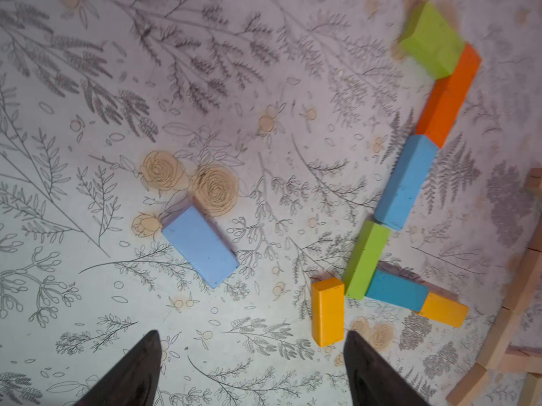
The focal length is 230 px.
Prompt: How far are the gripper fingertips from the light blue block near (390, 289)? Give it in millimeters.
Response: about 211 mm

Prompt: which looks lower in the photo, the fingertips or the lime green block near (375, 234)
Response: the fingertips

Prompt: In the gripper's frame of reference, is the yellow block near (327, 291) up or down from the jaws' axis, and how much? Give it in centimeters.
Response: down: 7.3 cm

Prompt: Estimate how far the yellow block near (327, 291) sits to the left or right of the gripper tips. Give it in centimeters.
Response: right: 6.9 cm

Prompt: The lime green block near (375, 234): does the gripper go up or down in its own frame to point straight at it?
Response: down

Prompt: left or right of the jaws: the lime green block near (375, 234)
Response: right

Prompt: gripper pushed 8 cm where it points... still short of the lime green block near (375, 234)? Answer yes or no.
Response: yes

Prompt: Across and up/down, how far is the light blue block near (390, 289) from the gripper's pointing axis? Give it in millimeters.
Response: right: 147 mm and down: 94 mm

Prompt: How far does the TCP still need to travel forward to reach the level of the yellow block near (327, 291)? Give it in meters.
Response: about 0.098 m

